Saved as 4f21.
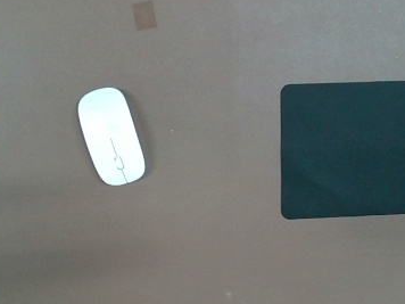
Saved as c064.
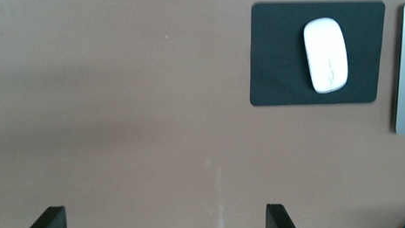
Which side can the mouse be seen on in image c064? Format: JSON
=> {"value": "right"}
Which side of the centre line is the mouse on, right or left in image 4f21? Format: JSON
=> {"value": "left"}
